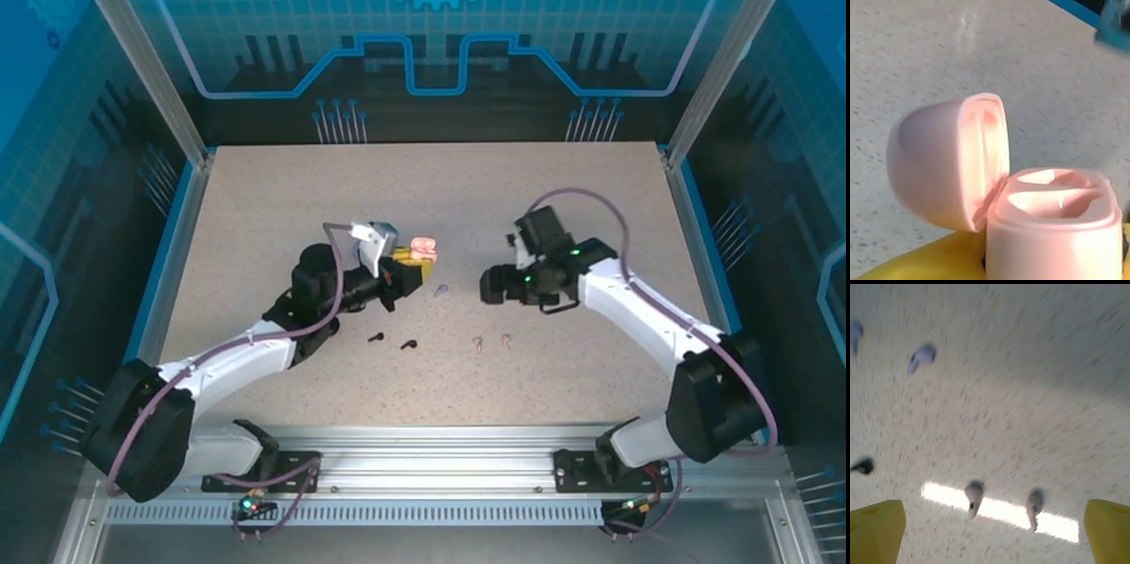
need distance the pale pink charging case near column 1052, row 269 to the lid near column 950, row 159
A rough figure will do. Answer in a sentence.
From the pale pink charging case near column 1052, row 269 to the lid near column 950, row 159 it is 23 mm.
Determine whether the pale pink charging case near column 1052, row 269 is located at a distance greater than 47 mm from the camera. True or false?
true
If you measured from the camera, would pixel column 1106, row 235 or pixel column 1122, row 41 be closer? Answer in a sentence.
Comparing how far pixel column 1106, row 235 and pixel column 1122, row 41 are from the camera, the nearer is pixel column 1106, row 235.
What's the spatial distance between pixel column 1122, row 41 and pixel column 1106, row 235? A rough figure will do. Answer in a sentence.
The direct distance between pixel column 1122, row 41 and pixel column 1106, row 235 works out to 166 mm.
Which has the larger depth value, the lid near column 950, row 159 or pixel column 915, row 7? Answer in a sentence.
Of the lid near column 950, row 159 and pixel column 915, row 7, the more remote from the camera is pixel column 915, row 7.
